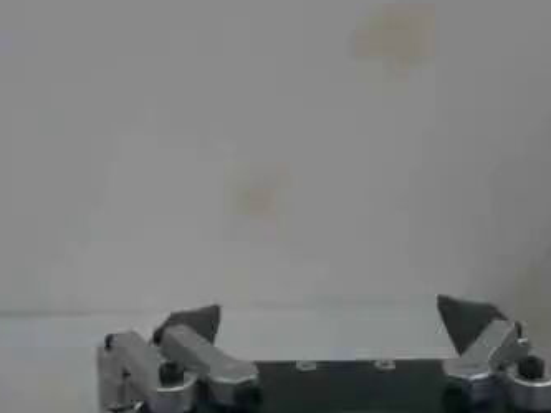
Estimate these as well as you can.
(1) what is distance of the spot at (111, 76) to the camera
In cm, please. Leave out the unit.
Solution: 57.8
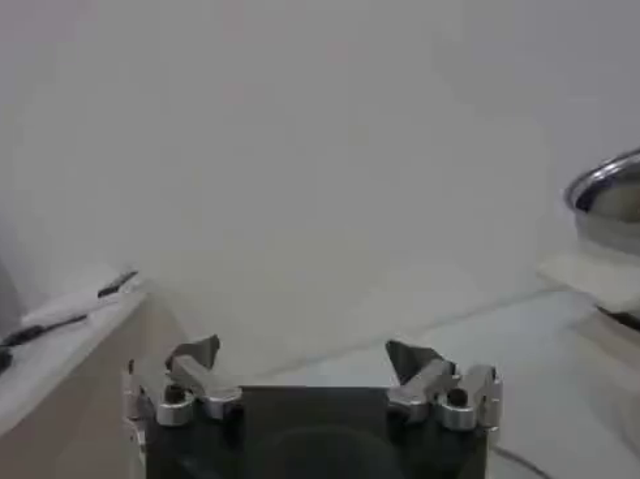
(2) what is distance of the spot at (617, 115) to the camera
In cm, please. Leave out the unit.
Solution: 59.1
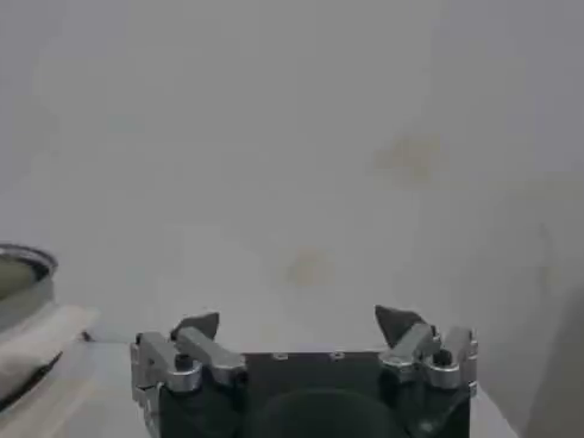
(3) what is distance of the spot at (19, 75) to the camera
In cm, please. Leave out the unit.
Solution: 56.4
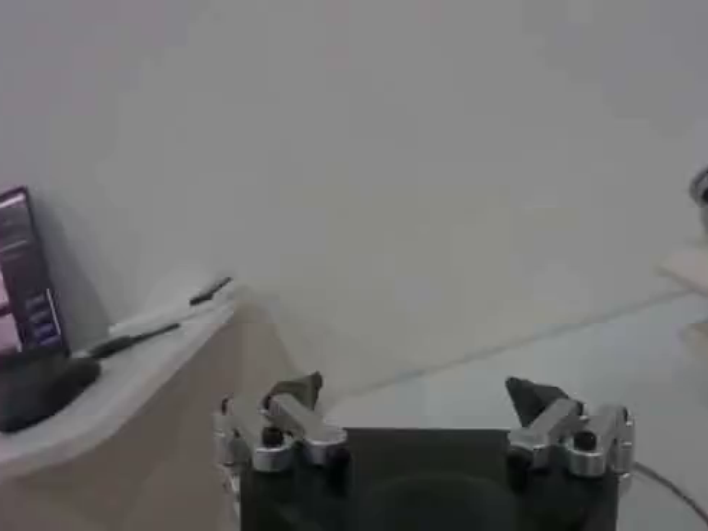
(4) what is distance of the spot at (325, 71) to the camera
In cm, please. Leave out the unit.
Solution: 60.7
